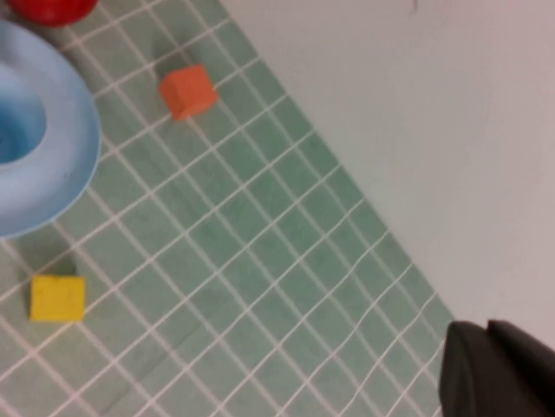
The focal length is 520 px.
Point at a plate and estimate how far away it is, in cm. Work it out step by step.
Pixel: (61, 166)
Endpoints: (50, 46), (50, 221)
Size in the image = 221 − 46 = 175 px
True size ≈ 15.0 cm
Depth = focal length × true size / size in the image = 520 × 15.0 / 175 = 44.6 cm
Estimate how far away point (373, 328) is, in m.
0.60
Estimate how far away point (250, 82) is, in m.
0.57
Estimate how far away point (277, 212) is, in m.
0.56
